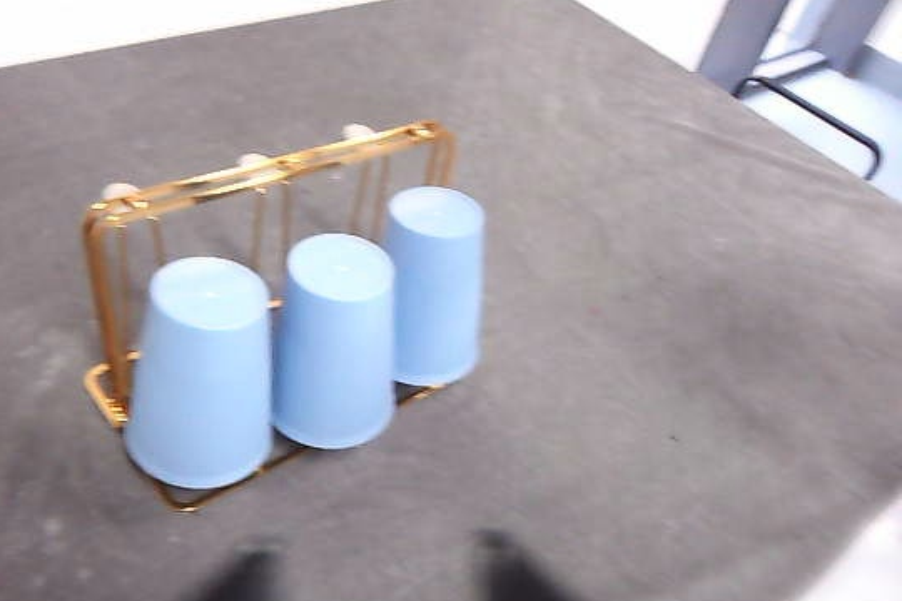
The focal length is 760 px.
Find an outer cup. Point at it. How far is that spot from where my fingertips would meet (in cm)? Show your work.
Where the fingertips would meet: pixel (386, 555), depth ≈ 12.3 cm
Outer cup: pixel (197, 429), depth ≈ 39.0 cm
Forward = object depth − fingertip depth = 39.0 − 12.3 = 26.7 cm
Right of the fingertips ≈ -9.5 cm
Down from the fingertips ≈ 0.0 cm
Straight-line distance = √(forward² + right² + down²) = √(26.7² + (-9.5)² + 0.0²) = 28.3 cm
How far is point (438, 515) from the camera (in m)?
0.49
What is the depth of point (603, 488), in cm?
52.6
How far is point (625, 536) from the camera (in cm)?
50.2
